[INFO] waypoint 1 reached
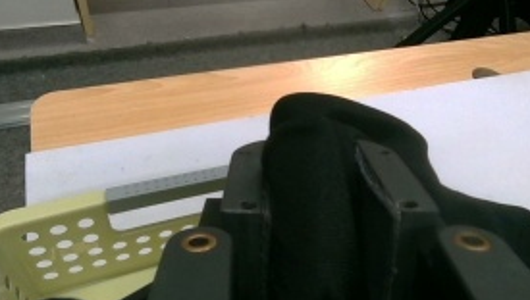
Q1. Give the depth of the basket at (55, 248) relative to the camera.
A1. 9.9 inches

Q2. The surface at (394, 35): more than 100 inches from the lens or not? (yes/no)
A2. No

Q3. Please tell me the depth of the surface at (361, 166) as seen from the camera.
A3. 3.9 inches

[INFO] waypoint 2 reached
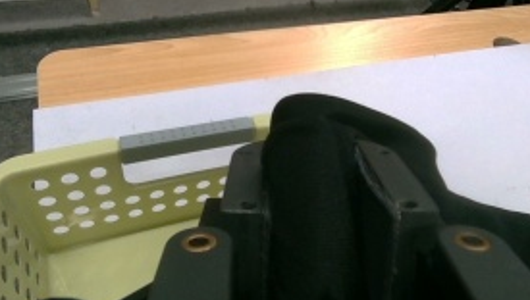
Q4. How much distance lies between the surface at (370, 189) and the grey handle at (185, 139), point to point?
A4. 6.6 inches

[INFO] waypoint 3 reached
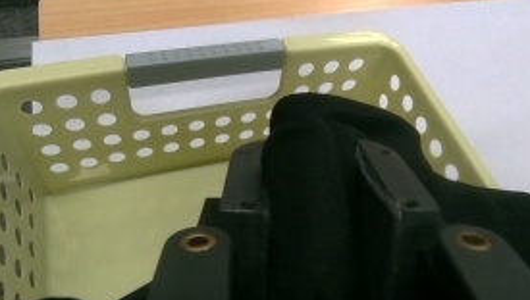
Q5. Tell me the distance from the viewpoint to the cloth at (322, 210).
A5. 3.6 inches

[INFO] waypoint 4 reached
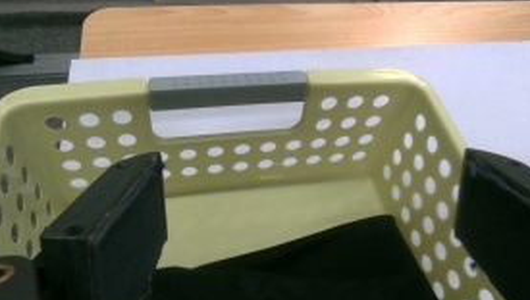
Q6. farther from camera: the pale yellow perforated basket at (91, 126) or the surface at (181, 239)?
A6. The surface at (181, 239)

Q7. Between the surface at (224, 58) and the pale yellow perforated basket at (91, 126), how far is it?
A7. 6.1 inches

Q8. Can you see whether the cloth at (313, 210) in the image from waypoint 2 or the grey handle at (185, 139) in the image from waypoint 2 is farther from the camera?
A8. The grey handle

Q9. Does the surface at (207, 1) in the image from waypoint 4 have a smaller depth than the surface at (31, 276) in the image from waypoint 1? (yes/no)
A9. No

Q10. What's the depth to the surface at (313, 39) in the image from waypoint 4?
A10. 15.7 inches

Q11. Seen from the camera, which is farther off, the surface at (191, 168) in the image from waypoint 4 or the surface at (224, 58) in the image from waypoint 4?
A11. The surface at (224, 58) in the image from waypoint 4

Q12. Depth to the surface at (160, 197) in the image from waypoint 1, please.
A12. 10.0 inches

